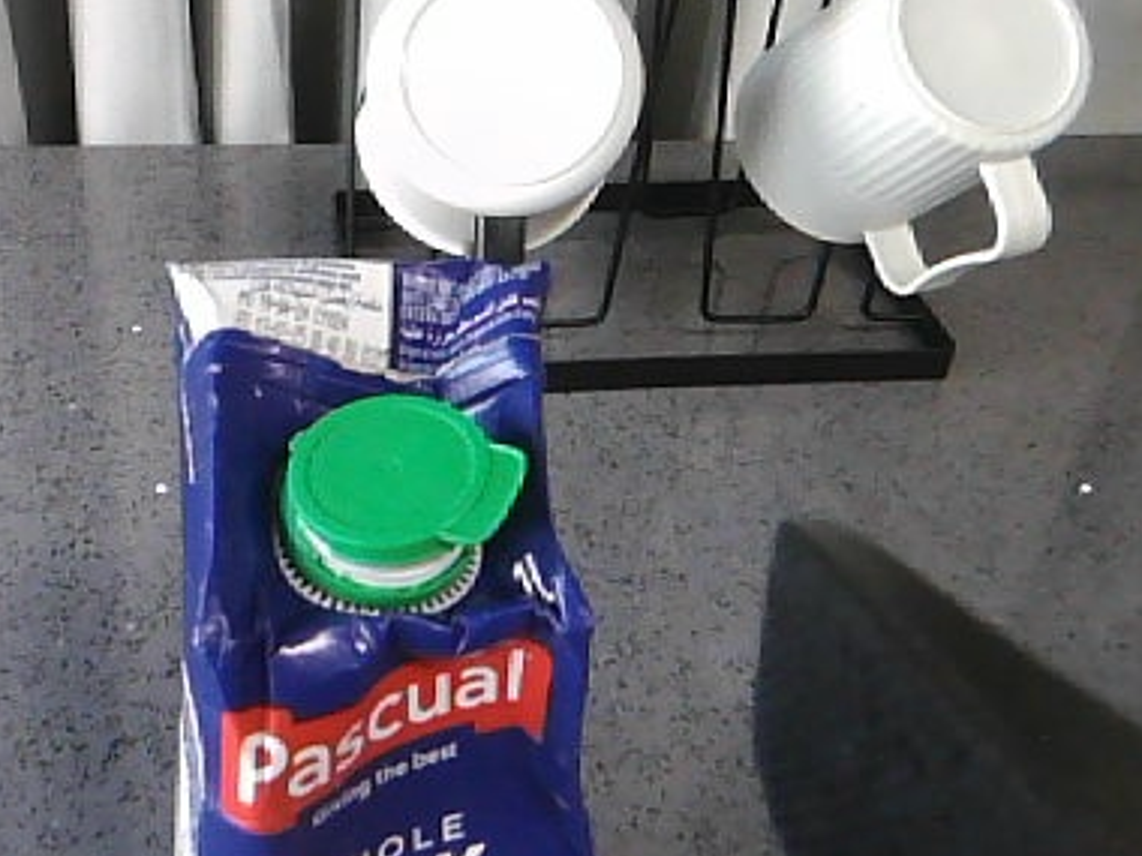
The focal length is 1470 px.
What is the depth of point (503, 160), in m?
0.444
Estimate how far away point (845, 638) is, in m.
0.096
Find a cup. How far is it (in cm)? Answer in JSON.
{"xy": [921, 88], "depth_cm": 45.9}
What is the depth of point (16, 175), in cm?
65.5
